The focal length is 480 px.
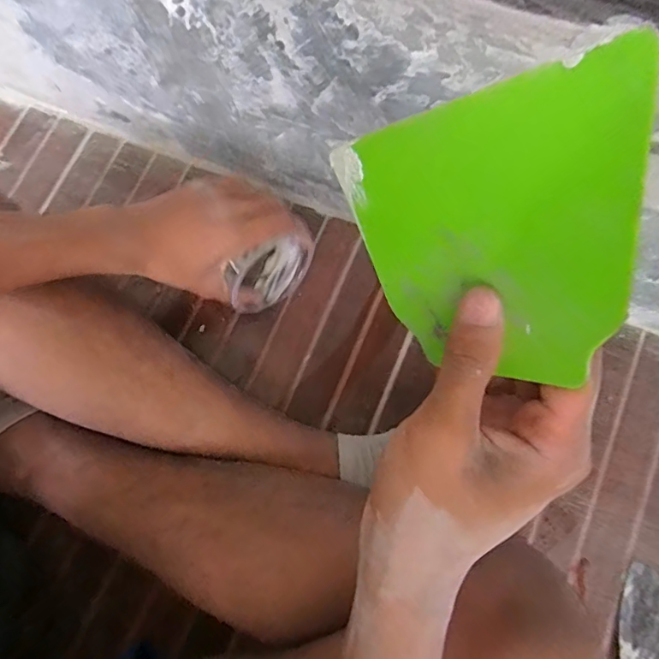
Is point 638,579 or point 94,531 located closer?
point 94,531

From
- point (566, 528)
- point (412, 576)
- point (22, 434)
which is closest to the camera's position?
point (412, 576)

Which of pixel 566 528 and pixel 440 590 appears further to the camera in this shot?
pixel 566 528

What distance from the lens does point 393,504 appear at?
0.185m

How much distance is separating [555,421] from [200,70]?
0.338m

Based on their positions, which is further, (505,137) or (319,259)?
(319,259)

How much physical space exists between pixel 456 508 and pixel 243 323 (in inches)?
12.59

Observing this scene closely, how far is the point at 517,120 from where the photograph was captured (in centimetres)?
14.6

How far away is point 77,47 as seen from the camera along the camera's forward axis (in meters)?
0.394

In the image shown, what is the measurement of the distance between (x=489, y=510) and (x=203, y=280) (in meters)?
0.293

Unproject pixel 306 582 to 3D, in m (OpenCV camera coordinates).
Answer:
(-0.014, 0.154, 0.292)

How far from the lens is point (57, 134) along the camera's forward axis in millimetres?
517

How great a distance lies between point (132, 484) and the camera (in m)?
0.344

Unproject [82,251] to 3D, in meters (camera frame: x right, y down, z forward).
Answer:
(-0.177, -0.056, 0.344)

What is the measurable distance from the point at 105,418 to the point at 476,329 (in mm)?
291

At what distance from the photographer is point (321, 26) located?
279 mm

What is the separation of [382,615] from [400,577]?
19 mm

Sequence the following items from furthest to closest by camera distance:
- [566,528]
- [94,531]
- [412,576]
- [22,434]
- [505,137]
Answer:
[566,528] → [22,434] → [94,531] → [412,576] → [505,137]

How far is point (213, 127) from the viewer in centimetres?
43.1

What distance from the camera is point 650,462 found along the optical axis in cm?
42.8

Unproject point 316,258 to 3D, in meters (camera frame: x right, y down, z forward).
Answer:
(-0.013, -0.070, 0.475)

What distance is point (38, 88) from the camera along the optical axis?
1.610ft

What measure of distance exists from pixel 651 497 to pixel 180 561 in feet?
1.297
